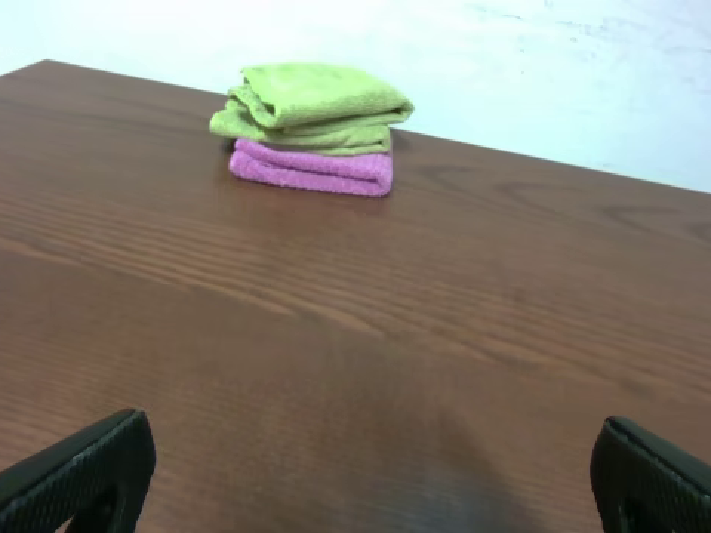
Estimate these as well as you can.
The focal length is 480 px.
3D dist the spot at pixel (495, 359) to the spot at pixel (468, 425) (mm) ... 59
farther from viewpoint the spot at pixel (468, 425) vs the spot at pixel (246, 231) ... spot at pixel (246, 231)
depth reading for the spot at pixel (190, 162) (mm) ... 479
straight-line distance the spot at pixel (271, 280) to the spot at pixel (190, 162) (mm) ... 196
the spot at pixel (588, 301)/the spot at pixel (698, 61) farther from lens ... spot at pixel (698, 61)
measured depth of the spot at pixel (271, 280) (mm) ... 356
